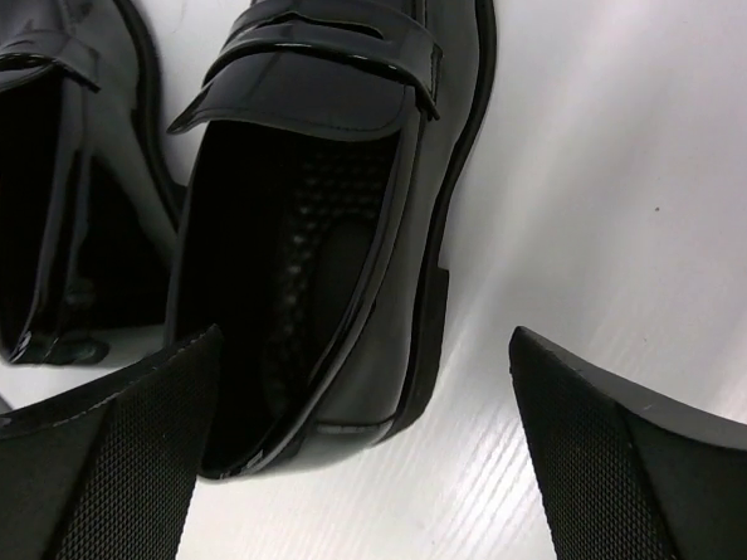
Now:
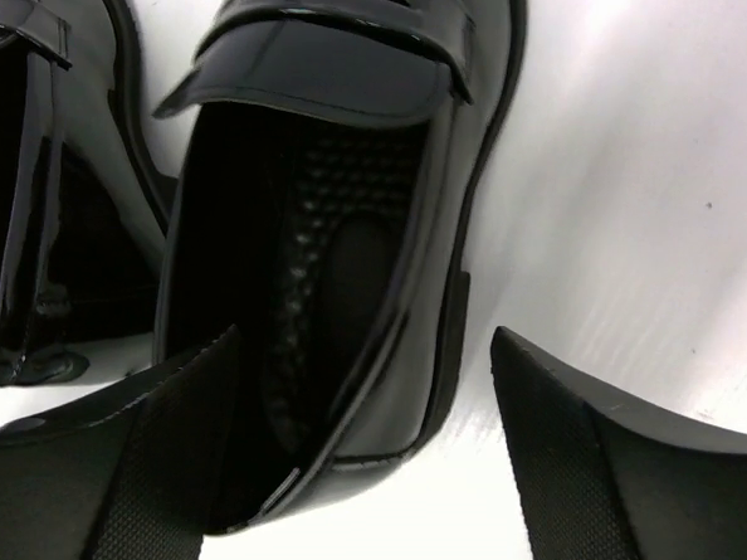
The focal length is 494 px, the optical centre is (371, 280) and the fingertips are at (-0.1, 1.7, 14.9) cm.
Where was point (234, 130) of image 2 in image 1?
[236, 144]
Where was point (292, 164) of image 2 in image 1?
[290, 173]
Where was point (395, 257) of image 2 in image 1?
[366, 256]
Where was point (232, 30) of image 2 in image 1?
[235, 61]
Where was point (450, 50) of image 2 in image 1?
[417, 75]
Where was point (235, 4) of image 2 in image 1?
[239, 38]
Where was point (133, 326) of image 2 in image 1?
[149, 316]
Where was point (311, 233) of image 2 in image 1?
[305, 234]
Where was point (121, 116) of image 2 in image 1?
[142, 131]
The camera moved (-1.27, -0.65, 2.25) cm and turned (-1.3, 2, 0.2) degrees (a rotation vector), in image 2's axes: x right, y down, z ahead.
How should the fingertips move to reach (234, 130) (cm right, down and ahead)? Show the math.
Match in image 1: (236, 144)
Lens distortion: small
Without the rotation = (236, 144) rotated by (1.3, -2, -0.2) degrees = (216, 131)
Shift in x = 216 - 234 = -18 px
Pixels from centre = 216 - 371 = -155 px
Depth = (focal length * move right - pixels from centre * move ahead) / shift = (494 * (-1.27) - (-155) * 2.25) / (-18) = (-627.38 - (-348.75)) / (-18) = -278.63 / (-18) = 15.5 cm
Right of the camera = (x - centre x) * depth / focal length = (234 - 371) * 15.5 / 494 = -4.3 cm
Down from the camera = (y - centre y) * depth / focal length = (130 - 280) * 15.5 / 494 = -4.7 cm
Offset = (right, down, depth) - fingertips = (-4.3, -4.7, 15.5) - (-0.1, 1.7, 14.9) = (-4.2, -6.4, 0.6) cm
Is that point where the fingertips would close? no
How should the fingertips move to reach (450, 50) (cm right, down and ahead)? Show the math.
Match in image 1: (417, 75)
Lens distortion: small
Without the rotation = (417, 75) rotated by (1.3, -2, -0.2) degrees = (399, 62)
Shift in x = 399 - 450 = -51 px
Pixels from centre = 399 - 371 = 28 px
Depth = (focal length * move right - pixels from centre * move ahead) / shift = (494 * (-1.27) - 28 * 2.25) / (-51) = (-627.38 - 63) / (-51) = -690.38 / (-51) = 13.5 cm
Right of the camera = (x - centre x) * depth / focal length = (450 - 371) * 13.5 / 494 = 2.2 cm
Down from the camera = (y - centre y) * depth / focal length = (50 - 280) * 13.5 / 494 = -6.3 cm
Offset = (right, down, depth) - fingertips = (2.2, -6.3, 13.5) - (-0.1, 1.7, 14.9) = (2.3, -8.0, -1.4) cm
Is that point where the fingertips would close? no
